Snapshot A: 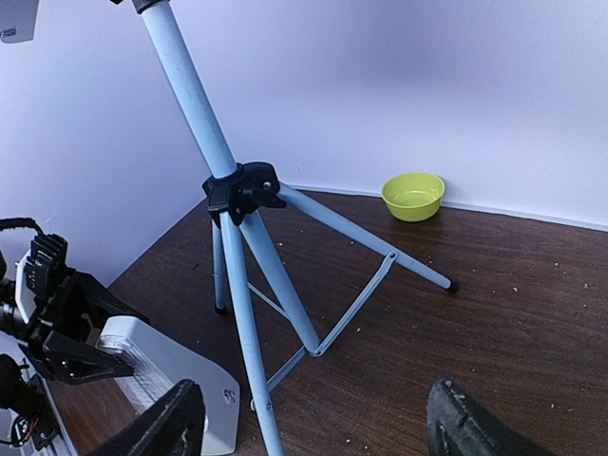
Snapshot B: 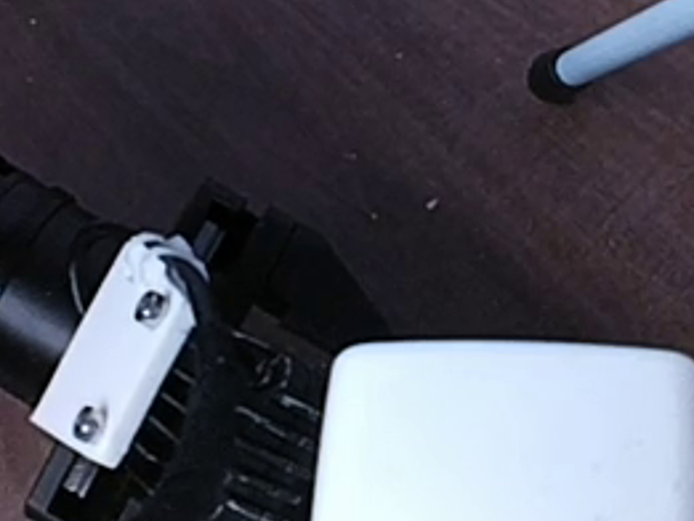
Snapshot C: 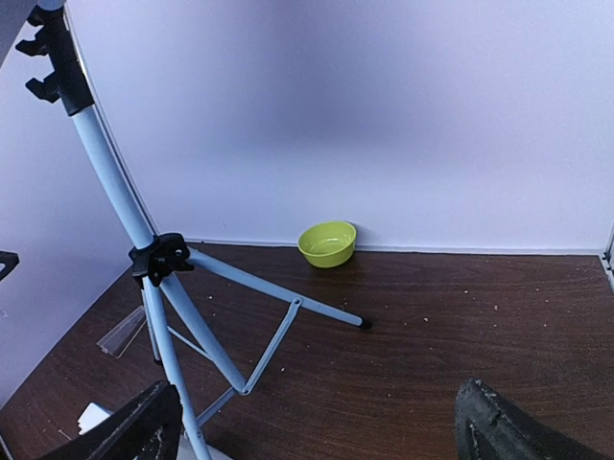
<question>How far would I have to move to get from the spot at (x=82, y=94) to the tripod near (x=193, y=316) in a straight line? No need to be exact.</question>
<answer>23cm</answer>
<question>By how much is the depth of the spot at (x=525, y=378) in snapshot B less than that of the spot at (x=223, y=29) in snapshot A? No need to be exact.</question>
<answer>53cm</answer>
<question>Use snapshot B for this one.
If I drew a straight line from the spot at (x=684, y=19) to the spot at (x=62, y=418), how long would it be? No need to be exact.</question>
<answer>18cm</answer>
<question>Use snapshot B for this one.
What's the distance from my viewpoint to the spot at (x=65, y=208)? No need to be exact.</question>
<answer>22cm</answer>
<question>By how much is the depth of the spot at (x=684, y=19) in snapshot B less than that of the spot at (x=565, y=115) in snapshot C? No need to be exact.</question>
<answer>16cm</answer>
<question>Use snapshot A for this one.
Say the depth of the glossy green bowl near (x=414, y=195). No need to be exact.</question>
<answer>58cm</answer>
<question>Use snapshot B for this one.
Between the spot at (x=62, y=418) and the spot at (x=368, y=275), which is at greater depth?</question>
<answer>The spot at (x=368, y=275)</answer>
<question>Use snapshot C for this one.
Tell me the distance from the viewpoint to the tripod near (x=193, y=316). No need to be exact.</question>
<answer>31cm</answer>
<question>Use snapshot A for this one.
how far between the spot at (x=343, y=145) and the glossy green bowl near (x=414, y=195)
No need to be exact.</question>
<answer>18cm</answer>
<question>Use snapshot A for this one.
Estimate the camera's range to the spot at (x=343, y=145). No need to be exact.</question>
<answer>65cm</answer>
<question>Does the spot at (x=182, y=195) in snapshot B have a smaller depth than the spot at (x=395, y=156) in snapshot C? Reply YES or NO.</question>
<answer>YES</answer>
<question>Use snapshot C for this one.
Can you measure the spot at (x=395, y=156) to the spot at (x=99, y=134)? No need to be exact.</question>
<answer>45cm</answer>
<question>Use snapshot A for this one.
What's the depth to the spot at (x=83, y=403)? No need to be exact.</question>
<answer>40cm</answer>
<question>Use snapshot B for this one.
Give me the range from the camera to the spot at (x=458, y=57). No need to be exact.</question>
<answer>35cm</answer>
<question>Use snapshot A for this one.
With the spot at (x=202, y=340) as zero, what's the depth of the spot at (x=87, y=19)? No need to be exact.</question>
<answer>7cm</answer>
